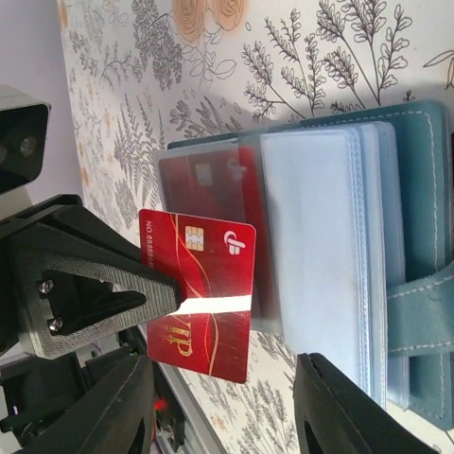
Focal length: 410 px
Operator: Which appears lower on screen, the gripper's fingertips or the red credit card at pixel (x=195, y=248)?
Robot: The gripper's fingertips
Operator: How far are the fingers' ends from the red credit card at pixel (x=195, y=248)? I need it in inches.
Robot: About 3 inches
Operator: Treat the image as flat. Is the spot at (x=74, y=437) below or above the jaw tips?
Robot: Below
